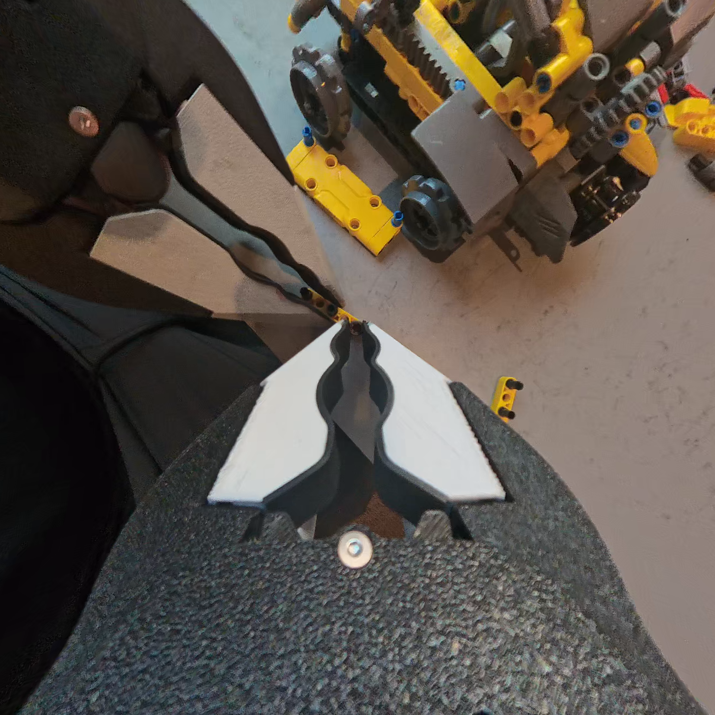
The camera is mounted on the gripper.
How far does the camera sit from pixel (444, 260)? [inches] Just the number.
7
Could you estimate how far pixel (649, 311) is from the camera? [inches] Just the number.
7
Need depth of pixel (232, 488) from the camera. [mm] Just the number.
65
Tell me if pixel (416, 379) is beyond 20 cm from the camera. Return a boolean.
False
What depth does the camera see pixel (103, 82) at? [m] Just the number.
0.08
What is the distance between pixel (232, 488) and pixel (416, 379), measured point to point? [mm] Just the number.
61
